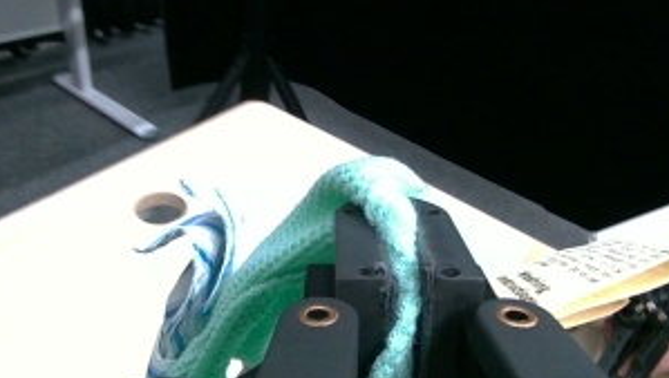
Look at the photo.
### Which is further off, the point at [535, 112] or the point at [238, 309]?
The point at [535, 112].

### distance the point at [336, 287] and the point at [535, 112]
1.12 metres.

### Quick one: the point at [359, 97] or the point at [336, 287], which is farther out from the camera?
The point at [359, 97].

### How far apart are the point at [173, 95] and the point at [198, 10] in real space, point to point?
0.48 metres.

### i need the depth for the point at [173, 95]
1.96 metres.

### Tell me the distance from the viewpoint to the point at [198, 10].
1.57 metres.

